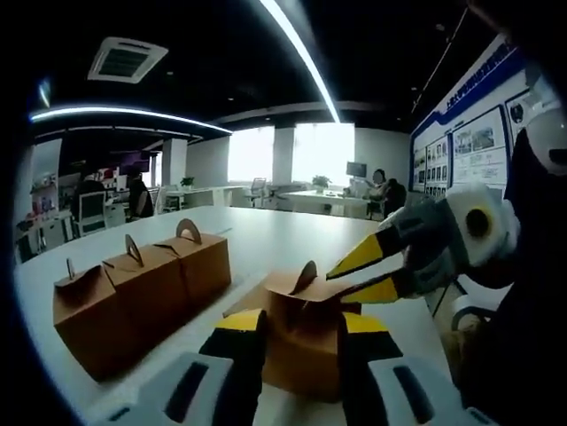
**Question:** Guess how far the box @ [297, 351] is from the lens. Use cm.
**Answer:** 10.6

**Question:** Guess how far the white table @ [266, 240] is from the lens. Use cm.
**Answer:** 56.0

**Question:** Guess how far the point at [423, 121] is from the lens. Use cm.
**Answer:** 256.3

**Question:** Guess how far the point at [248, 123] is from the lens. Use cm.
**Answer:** 443.1

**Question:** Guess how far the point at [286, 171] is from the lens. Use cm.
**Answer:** 462.8

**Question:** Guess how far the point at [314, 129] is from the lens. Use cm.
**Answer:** 424.0

